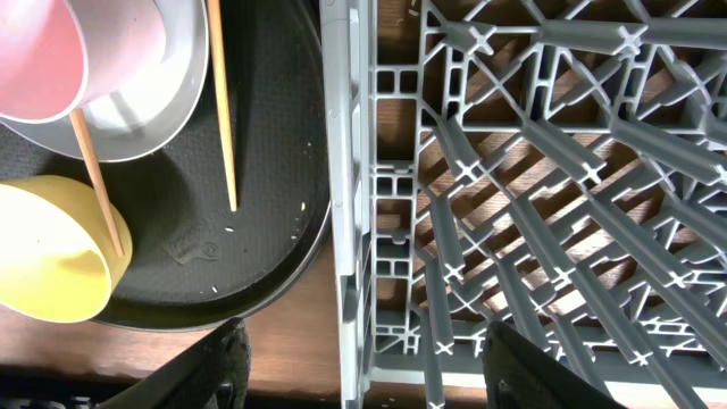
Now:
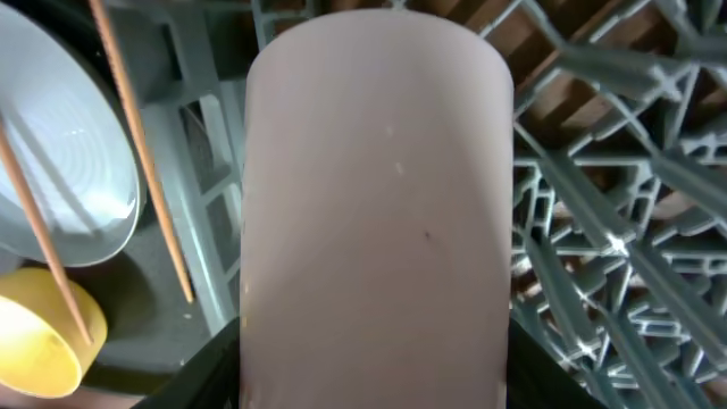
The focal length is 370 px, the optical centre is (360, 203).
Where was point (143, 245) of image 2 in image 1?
[188, 144]
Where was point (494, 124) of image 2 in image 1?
out of view
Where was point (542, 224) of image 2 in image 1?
[627, 96]
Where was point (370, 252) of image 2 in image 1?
out of view
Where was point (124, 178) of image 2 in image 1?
[177, 59]
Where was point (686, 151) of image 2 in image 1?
out of view
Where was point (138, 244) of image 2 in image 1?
[182, 142]
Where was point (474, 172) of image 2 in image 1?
out of view
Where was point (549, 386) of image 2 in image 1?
on the gripper
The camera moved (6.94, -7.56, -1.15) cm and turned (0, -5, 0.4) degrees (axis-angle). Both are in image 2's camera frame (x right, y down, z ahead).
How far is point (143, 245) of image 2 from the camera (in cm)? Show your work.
Same point in image 1: (188, 144)
Lens distortion: small
Without the rotation = (188, 144) rotated by (0, 5, -0.4) degrees = (225, 147)
Parallax in y = 147 - 245 = -98 px
Pixels from centre = 147 - 203 = -56 px
Depth = (focal length * move down - pixels from centre * move ahead) / parallax = (370 * (-7.56) - (-56) * (-1.15)) / (-98) = (-2797.2 - 64.4) / (-98) = -2861.6 / (-98) = 29.2 cm
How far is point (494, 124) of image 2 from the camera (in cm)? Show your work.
Same point in image 1: out of view, so can't triangulate
Estimated depth: about 7.3 cm
